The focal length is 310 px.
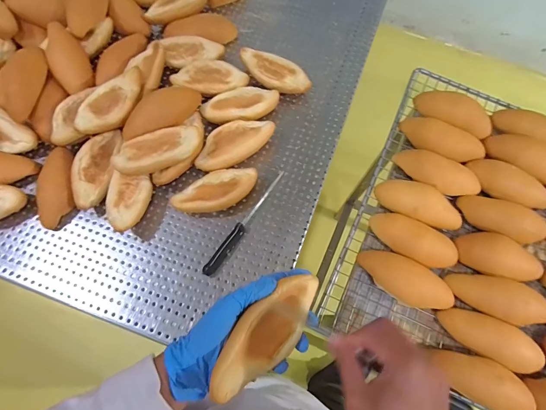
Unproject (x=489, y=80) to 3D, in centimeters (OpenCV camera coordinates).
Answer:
(125.4, -72.1, 182.7)

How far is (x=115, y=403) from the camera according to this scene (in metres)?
0.29

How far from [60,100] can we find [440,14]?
1.90 m

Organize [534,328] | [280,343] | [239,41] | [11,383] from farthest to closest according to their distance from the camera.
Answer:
[11,383]
[239,41]
[534,328]
[280,343]

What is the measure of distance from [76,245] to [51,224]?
5.2 centimetres

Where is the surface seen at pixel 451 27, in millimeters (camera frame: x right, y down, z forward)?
(978, -971, 1725)

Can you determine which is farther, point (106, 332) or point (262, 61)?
point (106, 332)

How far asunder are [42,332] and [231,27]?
5.503 feet

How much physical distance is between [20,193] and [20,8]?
0.35m

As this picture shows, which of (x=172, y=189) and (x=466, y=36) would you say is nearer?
(x=172, y=189)

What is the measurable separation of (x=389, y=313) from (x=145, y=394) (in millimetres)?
367

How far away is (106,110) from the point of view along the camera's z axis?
526mm

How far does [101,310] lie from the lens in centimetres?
49.7

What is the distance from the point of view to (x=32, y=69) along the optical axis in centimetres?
55.3

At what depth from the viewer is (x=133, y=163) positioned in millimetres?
484

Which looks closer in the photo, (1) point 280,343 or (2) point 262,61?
(1) point 280,343

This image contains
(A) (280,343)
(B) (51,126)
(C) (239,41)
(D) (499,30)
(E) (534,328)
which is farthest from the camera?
(D) (499,30)

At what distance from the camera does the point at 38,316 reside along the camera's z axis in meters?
1.51

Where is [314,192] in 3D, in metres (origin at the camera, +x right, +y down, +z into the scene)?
(0.074, -0.023, 0.560)

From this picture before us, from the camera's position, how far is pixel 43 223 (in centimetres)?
52.0

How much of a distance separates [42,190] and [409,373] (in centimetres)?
58.3

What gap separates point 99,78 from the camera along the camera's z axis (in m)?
0.59

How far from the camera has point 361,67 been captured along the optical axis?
2.100 ft
